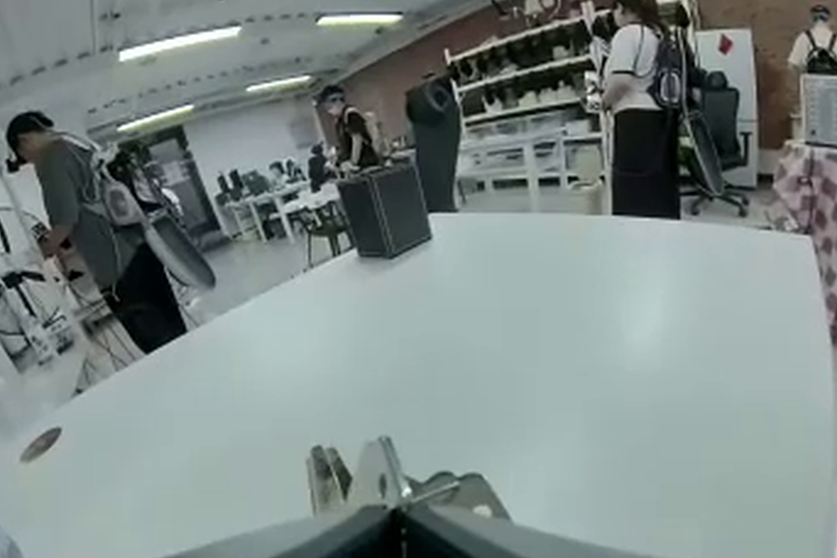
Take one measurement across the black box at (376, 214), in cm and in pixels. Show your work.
Actual span ≈ 11.0 cm
Edge pixels: (349, 223), (422, 201)
Span in pixels = √((422 − 349)² + (223 − 201)²) = 76 px
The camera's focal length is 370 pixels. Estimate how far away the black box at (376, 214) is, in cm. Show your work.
Distance = focal length × actual span / span in pixels = 370 × 11.0 / 76 = 53.6 cm
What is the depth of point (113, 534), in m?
0.194
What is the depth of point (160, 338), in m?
1.571
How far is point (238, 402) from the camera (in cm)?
30.0
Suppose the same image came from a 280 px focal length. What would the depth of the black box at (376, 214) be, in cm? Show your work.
Distance = focal length × actual span / span in pixels = 280 × 11.0 / 76 = 40.5 cm
